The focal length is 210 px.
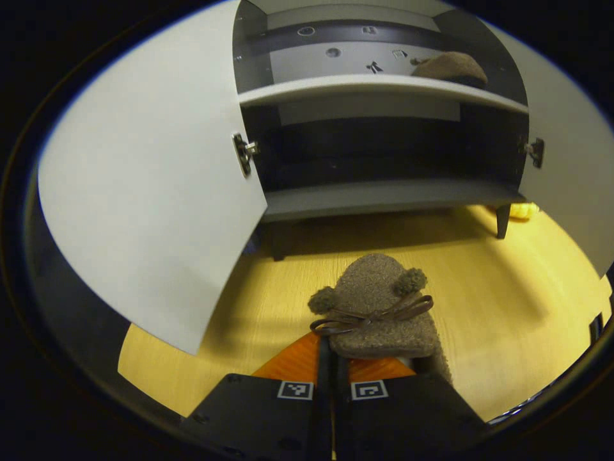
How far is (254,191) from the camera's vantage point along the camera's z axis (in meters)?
0.268

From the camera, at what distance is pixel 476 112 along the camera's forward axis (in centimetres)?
26.6

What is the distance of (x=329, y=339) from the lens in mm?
108

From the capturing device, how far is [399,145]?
1.394ft

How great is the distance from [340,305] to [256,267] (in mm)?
287

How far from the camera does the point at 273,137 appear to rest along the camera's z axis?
0.409m

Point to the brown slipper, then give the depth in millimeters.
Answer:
(380, 307), 116 millimeters

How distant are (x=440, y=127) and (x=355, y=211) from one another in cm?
38.9

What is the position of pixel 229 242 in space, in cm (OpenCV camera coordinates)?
(-8.3, 1.5, 20.7)

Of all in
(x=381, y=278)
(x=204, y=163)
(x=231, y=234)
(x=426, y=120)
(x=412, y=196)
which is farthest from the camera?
(x=426, y=120)

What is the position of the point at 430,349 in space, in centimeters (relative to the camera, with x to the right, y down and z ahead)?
(6.8, 7.9, 8.2)

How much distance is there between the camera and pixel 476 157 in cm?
32.7

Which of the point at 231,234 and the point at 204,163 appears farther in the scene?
the point at 231,234

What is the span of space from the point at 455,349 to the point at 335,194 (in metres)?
0.307

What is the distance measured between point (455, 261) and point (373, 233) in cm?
17.5

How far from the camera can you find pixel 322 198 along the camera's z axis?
0.301m

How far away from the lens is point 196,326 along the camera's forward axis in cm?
13.5

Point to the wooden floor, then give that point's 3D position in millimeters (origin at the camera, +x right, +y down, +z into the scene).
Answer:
[499,300], at (288, 123, 188)

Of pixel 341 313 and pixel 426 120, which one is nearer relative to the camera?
pixel 341 313
